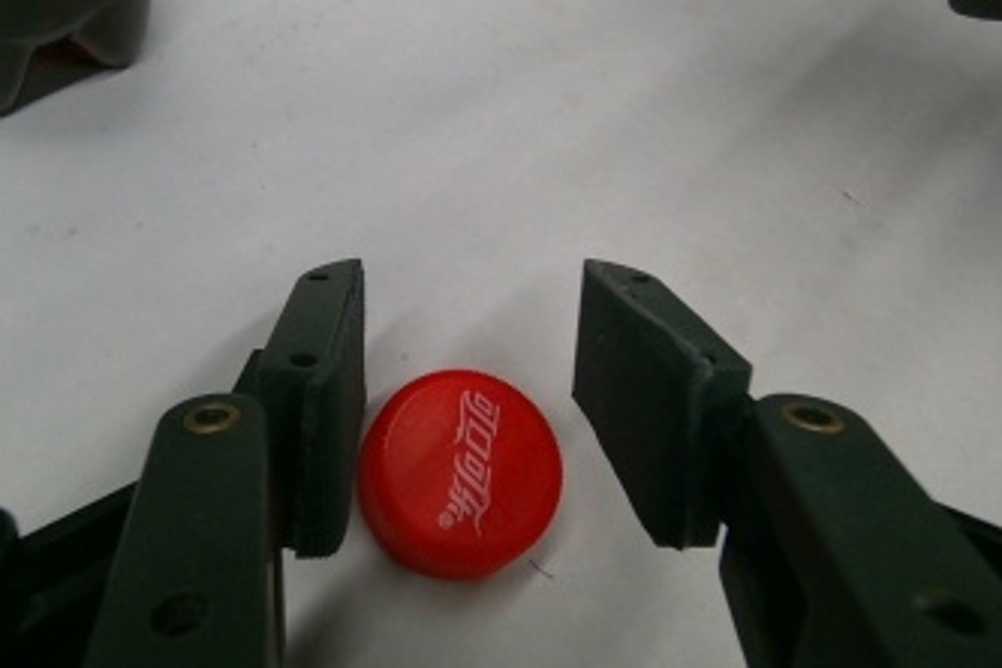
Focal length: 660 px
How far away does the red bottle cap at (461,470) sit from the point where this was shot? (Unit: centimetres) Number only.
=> 9.4
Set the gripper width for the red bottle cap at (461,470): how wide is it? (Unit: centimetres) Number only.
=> 2.9
